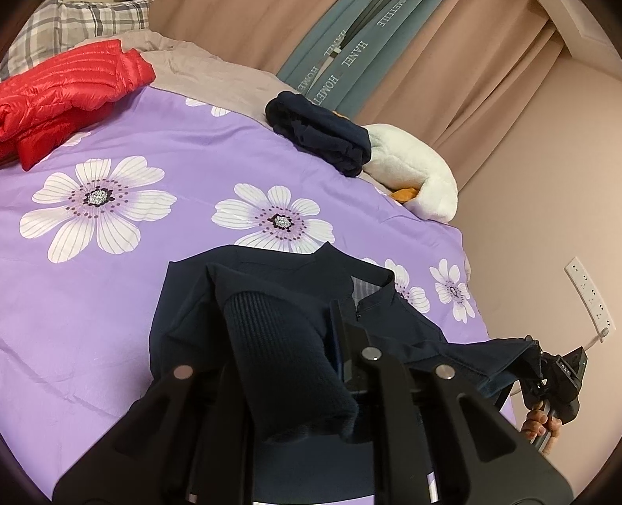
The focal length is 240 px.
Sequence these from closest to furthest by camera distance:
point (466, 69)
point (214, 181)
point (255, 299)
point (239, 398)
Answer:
point (239, 398) → point (255, 299) → point (214, 181) → point (466, 69)

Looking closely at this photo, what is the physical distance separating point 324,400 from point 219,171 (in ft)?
1.58

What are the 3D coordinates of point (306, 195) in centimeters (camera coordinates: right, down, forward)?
(-1.2, -13.6, 57.2)

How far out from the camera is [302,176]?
584mm

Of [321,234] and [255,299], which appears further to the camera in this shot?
[321,234]

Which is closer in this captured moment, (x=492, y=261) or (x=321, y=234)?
(x=321, y=234)

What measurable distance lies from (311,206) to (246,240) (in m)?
0.22

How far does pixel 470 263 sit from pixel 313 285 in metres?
1.25

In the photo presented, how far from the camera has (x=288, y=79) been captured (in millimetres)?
981

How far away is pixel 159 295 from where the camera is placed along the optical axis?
0.783 feet

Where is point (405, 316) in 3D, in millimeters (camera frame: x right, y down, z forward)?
(184, 125, 434)

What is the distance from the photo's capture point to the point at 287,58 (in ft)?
2.93

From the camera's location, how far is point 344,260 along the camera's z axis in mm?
448

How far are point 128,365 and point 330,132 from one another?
61.8cm

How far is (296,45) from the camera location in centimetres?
84.1

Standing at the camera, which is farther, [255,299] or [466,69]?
[466,69]

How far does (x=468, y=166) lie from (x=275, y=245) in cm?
148.0

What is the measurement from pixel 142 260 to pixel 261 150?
1.287ft

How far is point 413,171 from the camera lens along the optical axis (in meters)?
0.71

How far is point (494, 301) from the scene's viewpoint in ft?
3.18

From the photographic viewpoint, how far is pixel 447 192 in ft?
2.46

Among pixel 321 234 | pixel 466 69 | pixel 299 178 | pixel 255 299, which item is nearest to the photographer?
pixel 255 299

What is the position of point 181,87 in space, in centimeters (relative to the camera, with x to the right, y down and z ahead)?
(-35.8, -45.1, 47.9)
